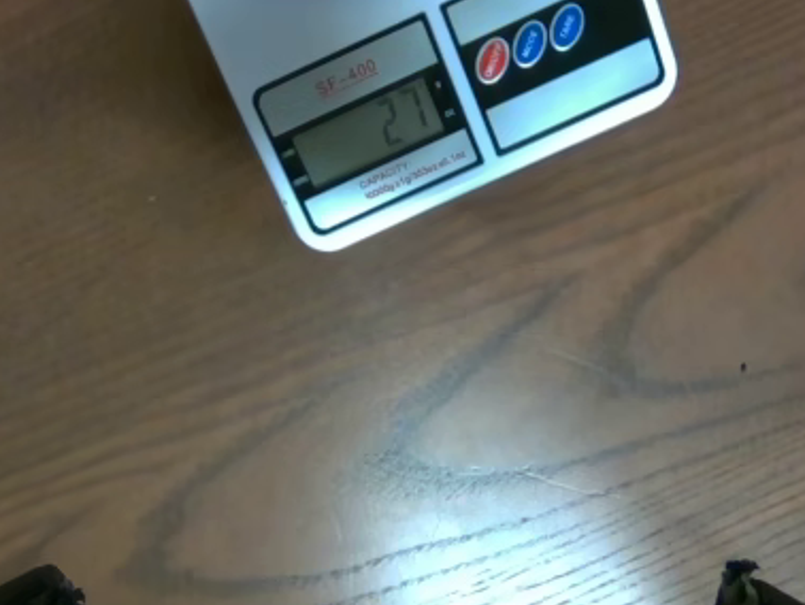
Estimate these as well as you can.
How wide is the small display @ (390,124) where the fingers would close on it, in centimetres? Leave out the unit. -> 2
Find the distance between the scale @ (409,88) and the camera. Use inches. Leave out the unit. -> 10
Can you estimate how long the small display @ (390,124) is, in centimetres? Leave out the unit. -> 5
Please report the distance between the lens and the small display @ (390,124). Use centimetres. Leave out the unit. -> 25
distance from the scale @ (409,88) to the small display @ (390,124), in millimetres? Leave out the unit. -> 14
